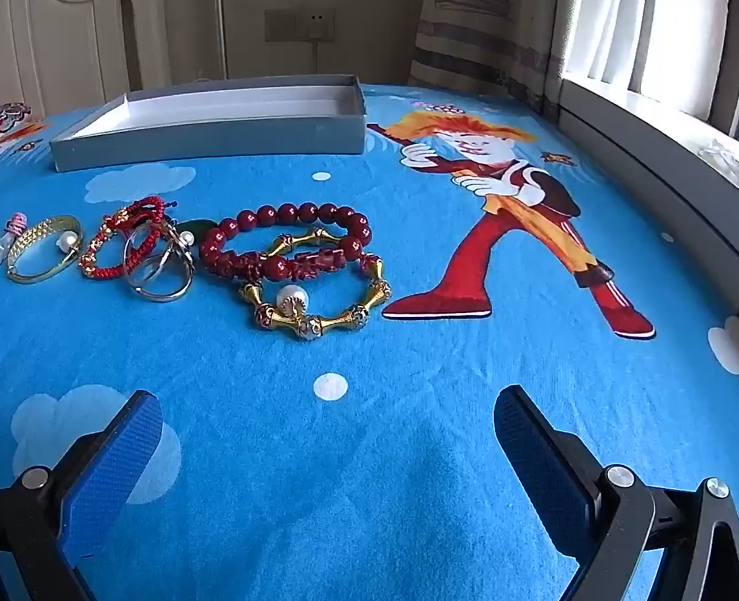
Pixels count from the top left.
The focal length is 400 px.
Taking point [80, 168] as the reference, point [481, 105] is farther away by 0.187 meters.
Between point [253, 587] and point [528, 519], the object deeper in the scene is point [528, 519].
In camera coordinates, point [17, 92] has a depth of 0.726 meters.
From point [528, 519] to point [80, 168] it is 0.407 meters.
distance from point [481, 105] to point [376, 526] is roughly 0.503 meters
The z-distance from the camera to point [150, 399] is 0.101 meters.
